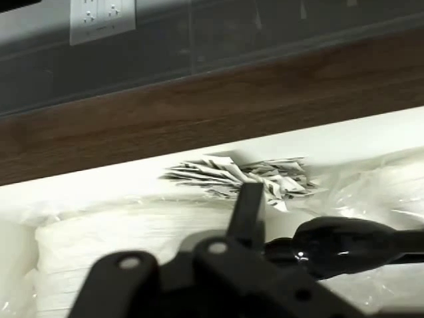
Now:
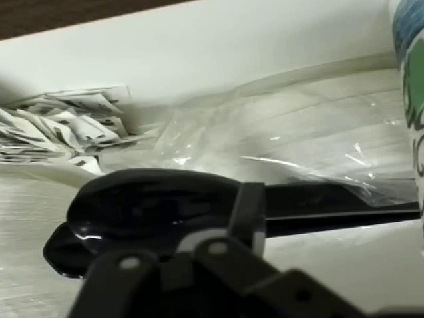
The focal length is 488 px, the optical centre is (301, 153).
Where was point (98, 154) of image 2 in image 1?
[288, 200]
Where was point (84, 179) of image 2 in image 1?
[262, 210]
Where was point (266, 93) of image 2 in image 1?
[406, 162]
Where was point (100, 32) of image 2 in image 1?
[310, 132]
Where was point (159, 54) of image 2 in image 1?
[339, 141]
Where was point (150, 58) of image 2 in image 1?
[333, 142]
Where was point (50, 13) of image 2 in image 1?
[283, 122]
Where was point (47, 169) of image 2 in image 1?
hidden
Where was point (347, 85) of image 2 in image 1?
out of view
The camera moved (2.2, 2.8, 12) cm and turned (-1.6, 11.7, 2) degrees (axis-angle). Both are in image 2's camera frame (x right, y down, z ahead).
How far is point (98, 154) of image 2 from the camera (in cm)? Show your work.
Same point in image 1: (288, 200)
Lens distortion: small
Without the rotation = (288, 200) rotated by (1.6, -11.7, -2) degrees = (188, 190)
Disparity in x = 188 - 98 = 90 px
Pixels from centre = 188 - 301 = -113 px
Depth = (focal length · move right - pixels from centre · move ahead) / disparity = (488 · 2.2 - (-113) · 12) / 90 = (1073.6 - (-1356)) / 90 = 2429.6 / 90 = 27.0 cm
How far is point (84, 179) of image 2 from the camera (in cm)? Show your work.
Same point in image 1: (262, 210)
Lens distortion: small
Without the rotation = (262, 210) rotated by (1.6, -11.7, -2) degrees = (161, 201)
Disparity in x = 161 - 84 = 77 px
Pixels from centre = 161 - 301 = -140 px
Depth = (focal length · move right - pixels from centre · move ahead) / disparity = (488 · 2.2 - (-140) · 12) / 77 = (1073.6 - (-1680)) / 77 = 2753.6 / 77 = 35.8 cm
